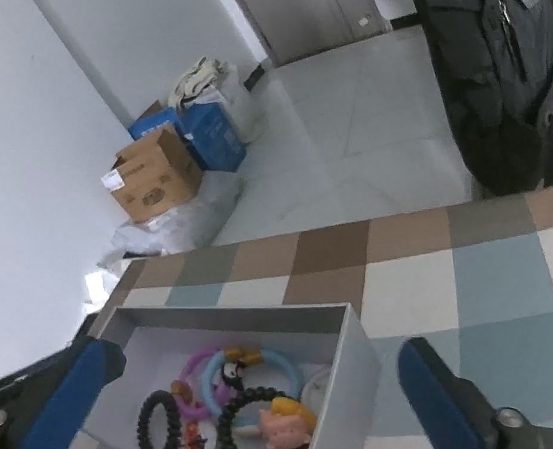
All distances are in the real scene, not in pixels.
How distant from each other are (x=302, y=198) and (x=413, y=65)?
980 millimetres

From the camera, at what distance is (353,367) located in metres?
0.154

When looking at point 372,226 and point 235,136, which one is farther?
point 235,136

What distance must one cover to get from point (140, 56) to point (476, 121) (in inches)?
59.58

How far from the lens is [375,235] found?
27.6cm

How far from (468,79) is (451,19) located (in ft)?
0.233

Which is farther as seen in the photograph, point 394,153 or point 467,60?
point 394,153

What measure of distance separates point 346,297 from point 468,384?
0.170m

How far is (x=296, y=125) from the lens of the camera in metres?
1.564

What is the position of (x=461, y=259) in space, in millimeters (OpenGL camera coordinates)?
(123, -22, -220)

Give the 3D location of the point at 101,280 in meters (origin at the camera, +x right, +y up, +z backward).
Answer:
(-0.551, -0.177, -1.055)

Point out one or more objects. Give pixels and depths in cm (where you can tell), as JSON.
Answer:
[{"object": "black spiral ring", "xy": [141, 428]}, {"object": "checkered table", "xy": [482, 286], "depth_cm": 19.8}, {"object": "blue ring", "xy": [286, 360]}, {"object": "cartoon charm", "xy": [286, 425], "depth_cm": 16.2}, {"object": "shallow white box", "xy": [232, 312], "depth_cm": 19.9}]

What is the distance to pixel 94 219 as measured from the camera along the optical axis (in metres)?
1.142

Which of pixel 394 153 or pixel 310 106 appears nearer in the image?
pixel 394 153

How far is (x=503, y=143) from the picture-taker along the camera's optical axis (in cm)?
34.8

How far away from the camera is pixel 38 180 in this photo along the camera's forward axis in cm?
97.2

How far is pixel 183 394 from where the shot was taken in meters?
0.226

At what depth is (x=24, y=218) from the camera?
36.18 inches
